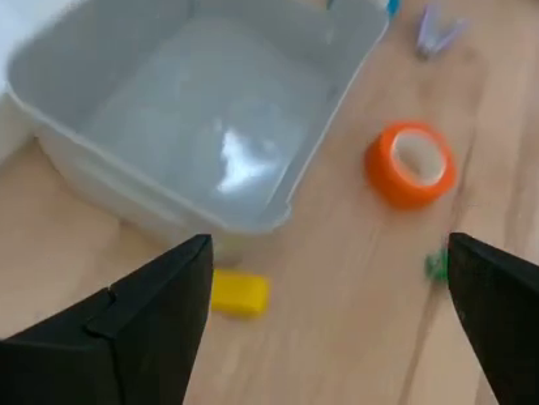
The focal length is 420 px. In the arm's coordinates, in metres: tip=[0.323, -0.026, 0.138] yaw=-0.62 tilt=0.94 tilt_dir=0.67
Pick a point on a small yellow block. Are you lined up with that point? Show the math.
Small yellow block: pixel (239, 288)
Where the gripper would land if lowered straight down: (213, 339)
Gap right in the picture ≈ 0.008 m
Gap up in the picture ≈ 0.023 m
Picture right, in the arm's axes = (cos(yaw), sin(yaw)) = (cos(-0.62), sin(-0.62)) = (0.814, -0.581)
Picture up, in the arm's axes = (-sin(yaw), cos(yaw)) = (0.581, 0.814)
Move = gap right × picture right + gap up × picture up = 0.008 × (0.814, -0.581) + 0.023 × (0.581, 0.814) = (0.020, 0.014) m
New position = tip + move = (0.323, -0.026) + (0.020, 0.014) = (0.343, -0.012) m
Distance to move = √(0.020² + 0.014²) = 0.024 m
Lined up (within 0.02 m)? 0.024 ≥ 0.02, so no
